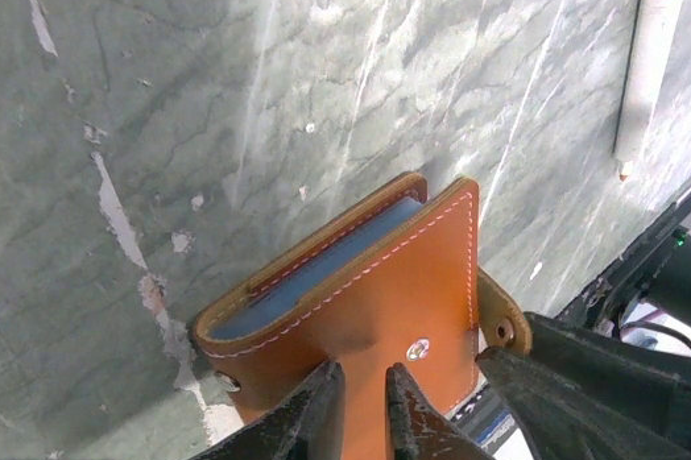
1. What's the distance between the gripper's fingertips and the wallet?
2.0 cm.
